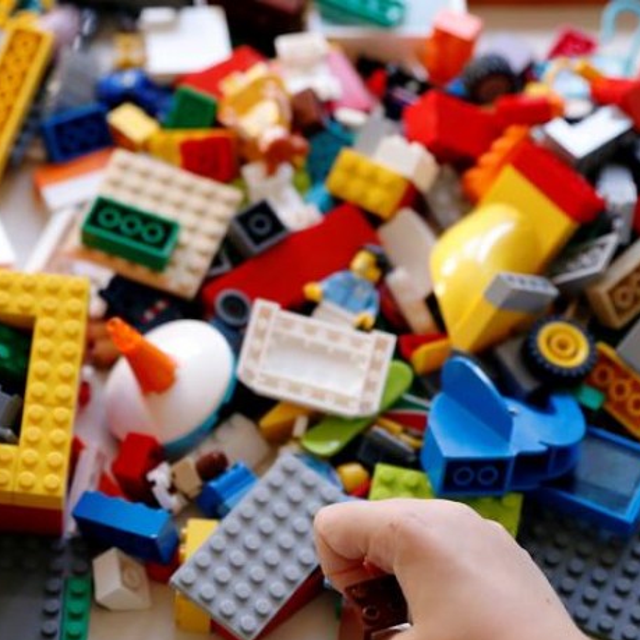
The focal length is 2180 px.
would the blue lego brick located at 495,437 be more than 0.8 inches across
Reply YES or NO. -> YES
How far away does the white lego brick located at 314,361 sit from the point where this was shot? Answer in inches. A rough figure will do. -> 25 inches
